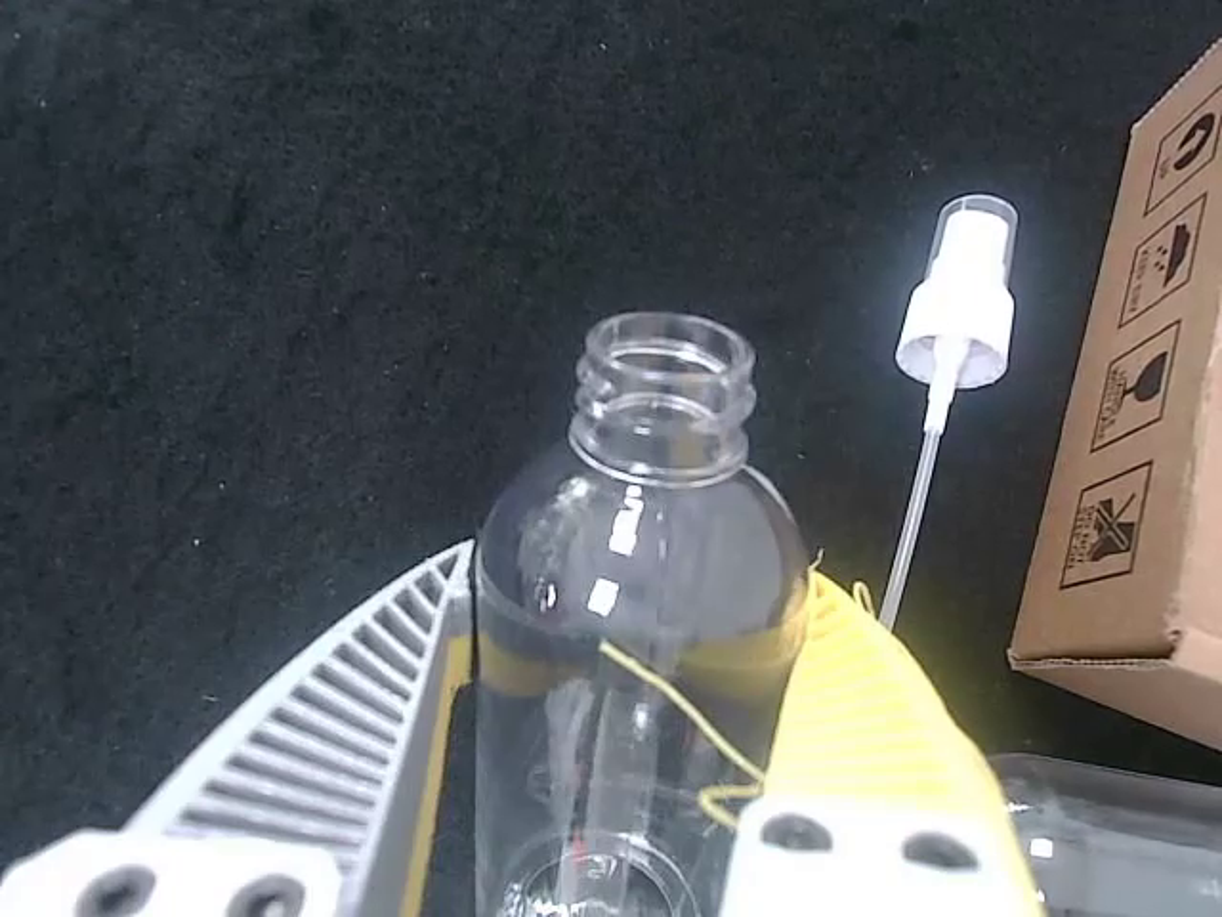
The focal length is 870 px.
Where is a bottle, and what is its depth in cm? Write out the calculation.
Position in the image: (638, 539)
Edge pixels: (476, 615), (800, 615)
Size in pixels = 800 - 476 = 324 px
Physical size: about 4.1 cm
Depth = focal length * physical size / size in pixels = 870 * 4.1 / 324 = 11.0 cm
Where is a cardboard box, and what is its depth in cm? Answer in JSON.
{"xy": [1117, 625], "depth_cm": 15.1}
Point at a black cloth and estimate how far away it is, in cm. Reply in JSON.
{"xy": [319, 237], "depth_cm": 20.8}
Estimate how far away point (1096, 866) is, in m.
0.16
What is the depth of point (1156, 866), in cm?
16.5
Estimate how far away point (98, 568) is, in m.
0.18
